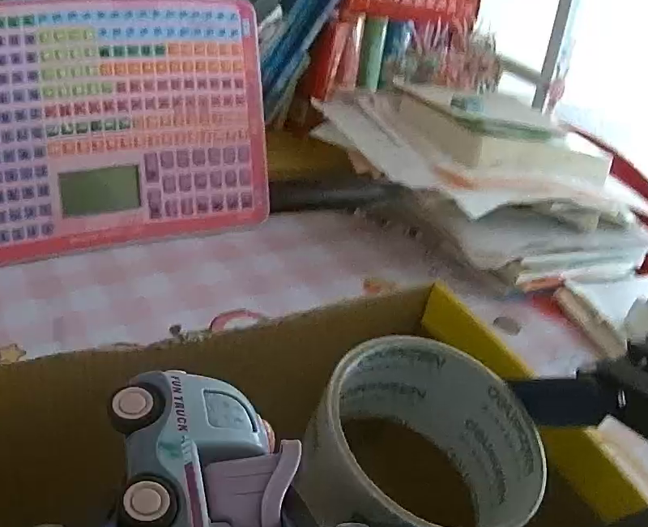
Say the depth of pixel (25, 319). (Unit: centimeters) 38.5
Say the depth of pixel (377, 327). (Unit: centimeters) 29.6
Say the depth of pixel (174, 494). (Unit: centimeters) 11.8
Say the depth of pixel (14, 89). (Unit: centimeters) 41.7
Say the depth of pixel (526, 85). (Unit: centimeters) 78.3
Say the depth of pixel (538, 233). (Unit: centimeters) 54.8
